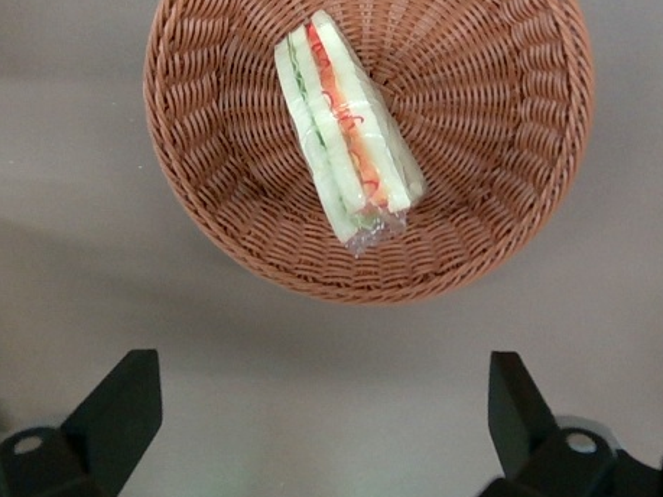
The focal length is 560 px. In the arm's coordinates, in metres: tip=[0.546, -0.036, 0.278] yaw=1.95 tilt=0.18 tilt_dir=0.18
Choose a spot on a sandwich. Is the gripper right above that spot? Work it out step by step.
Sandwich: at (345, 127)
Where the gripper would land: (357, 174)
Error right in the image ≈ -0.008 m
Error up in the image ≈ 0.021 m
Image right, in the arm's axes = (cos(yaw), sin(yaw)) = (cos(1.95), sin(1.95)) = (-0.370, 0.929)
Image up, in the arm's axes = (-sin(yaw), cos(yaw)) = (-0.929, -0.370)
Move = error right · image right + error up · image up = -0.008 · (-0.370, 0.929) + 0.021 · (-0.929, -0.370) = (-0.017, -0.015) m
Target = tip + move = (0.546, -0.036) + (-0.017, -0.015) = (0.529, -0.051) m
Distance to move = √((-0.017)² + (-0.015)²) = 0.023 m
Lined up (within 0.02 m)? 0.023 ≥ 0.02, so no
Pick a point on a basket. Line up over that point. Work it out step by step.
Basket: at (512, 71)
Where the gripper would land: (357, 174)
Error right in the image ≈ 0.104 m
Error up in the image ≈ 0.042 m
Image right, in the arm's axes = (cos(yaw), sin(yaw)) = (cos(1.95), sin(1.95)) = (-0.370, 0.929)
Image up, in the arm's axes = (-sin(yaw), cos(yaw)) = (-0.929, -0.370)
Move = error right · image right + error up · image up = 0.104 · (-0.370, 0.929) + 0.042 · (-0.929, -0.370) = (-0.077, 0.081) m
Target = tip + move = (0.546, -0.036) + (-0.077, 0.081) = (0.469, 0.045) m
Distance to move = √((-0.077)² + 0.081²) = 0.112 m
Lined up already (within 0.02 m)? 0.112 ≥ 0.02, so no
